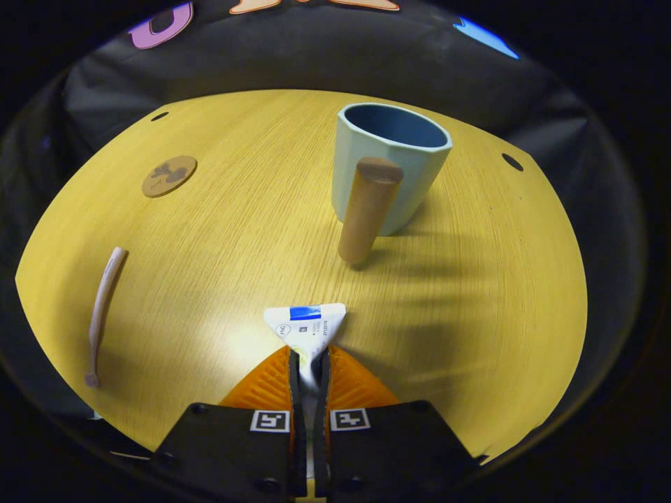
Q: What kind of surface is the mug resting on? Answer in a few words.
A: A light wood-grain tabletop
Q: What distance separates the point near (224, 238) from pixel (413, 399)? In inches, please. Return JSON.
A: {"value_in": 7.6}
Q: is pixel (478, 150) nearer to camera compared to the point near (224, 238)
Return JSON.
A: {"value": false}
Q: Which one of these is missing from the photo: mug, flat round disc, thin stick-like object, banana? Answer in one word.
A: Banana
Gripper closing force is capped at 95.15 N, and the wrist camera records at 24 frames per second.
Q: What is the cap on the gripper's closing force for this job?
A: The gripper's closing force is capped at 95.15 N.
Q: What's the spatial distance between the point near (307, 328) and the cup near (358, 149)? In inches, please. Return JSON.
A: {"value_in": 4.6}
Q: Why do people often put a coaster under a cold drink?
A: A coaster catches the moisture that forms on the glass, so it doesn't mark the furniture.
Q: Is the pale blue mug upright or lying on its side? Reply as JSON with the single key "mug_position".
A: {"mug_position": "upright"}
